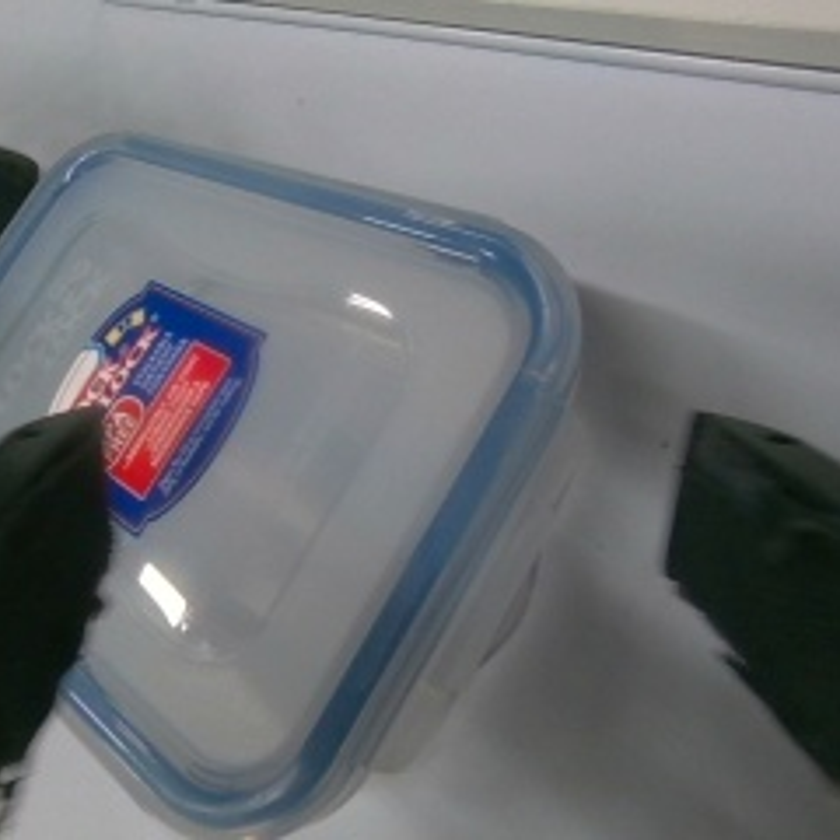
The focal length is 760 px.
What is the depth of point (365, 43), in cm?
21.0
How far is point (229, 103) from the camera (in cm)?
22.7
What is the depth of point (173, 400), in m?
0.120
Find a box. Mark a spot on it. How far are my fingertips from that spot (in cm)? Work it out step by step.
Where the fingertips would meet: pixel (373, 463), depth ~ 11.2 cm
Box: pixel (253, 474), depth ~ 10.8 cm
Ahead = object depth - fingertip depth = 10.8 - 11.2 = -0.4 cm
Right of the fingertips ~ -1.7 cm
Down from the fingertips ~ 0.1 cm
Straight-line distance = sqrt(ahead**2 + right**2 + down**2) = sqrt((-0.4)**2 + (-1.7)**2 + 0.1**2) = 1.7 cm
